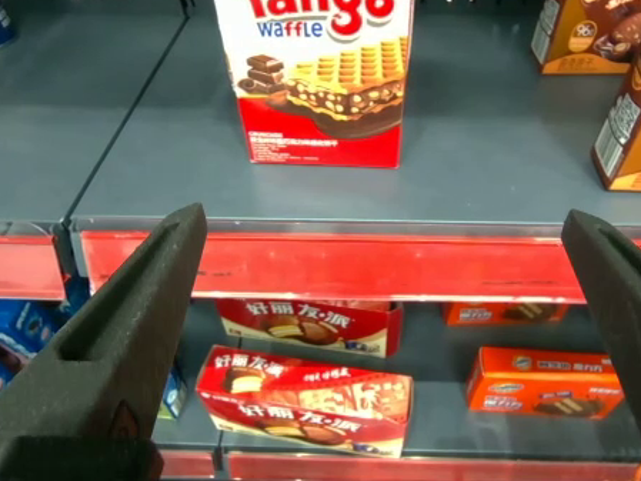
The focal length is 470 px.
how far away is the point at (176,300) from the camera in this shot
Its depth is about 0.102 m.

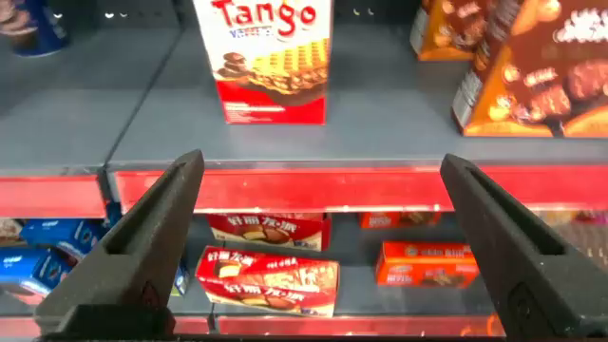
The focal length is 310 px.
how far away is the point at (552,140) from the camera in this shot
Its depth is about 0.302 m.

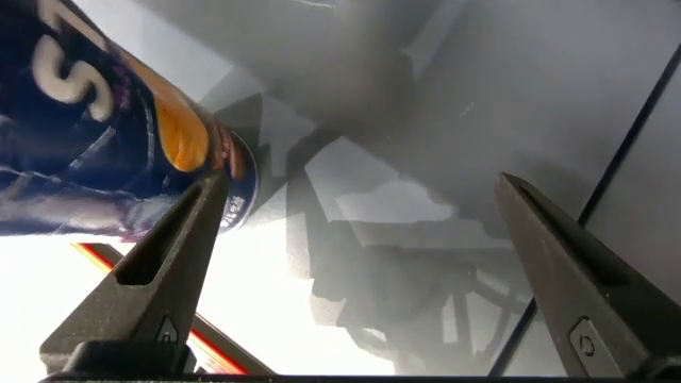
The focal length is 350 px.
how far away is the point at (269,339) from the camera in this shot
Its depth is about 0.188 m.

